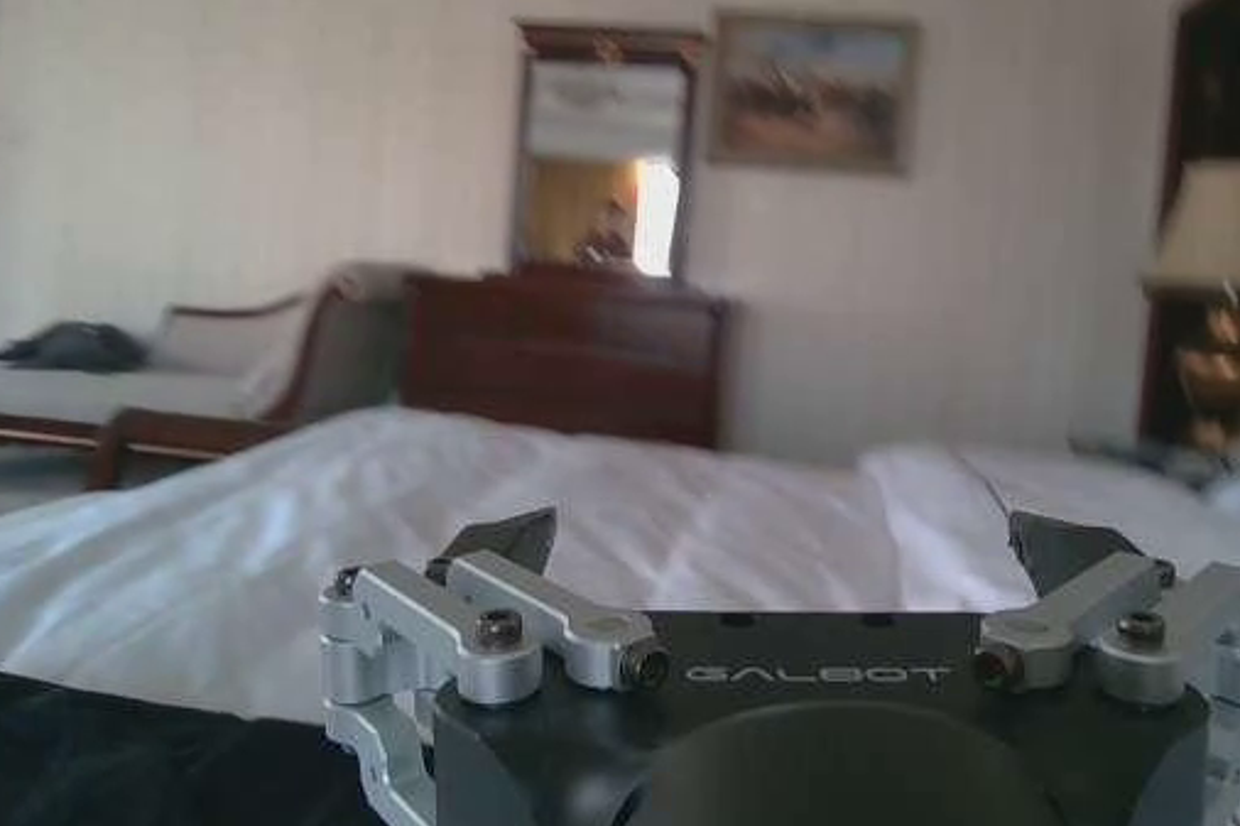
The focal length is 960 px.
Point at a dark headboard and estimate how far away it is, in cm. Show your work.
Location: (567, 351)
Edges: (409, 333), (721, 367)
Apparent size = √((721 − 409)² + (367 − 333)²) = 314 px
Physical size ≈ 110.9 cm
Depth = focal length × physical size ÷ apparent size = 960 × 110.9 ÷ 314 = 339.1 cm
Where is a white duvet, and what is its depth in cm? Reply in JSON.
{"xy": [165, 594], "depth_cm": 85.2}
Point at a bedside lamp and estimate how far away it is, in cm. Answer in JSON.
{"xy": [1231, 241], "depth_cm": 227.5}
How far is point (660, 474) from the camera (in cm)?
155.6
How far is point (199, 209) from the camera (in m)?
3.905
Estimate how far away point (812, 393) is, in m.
3.733
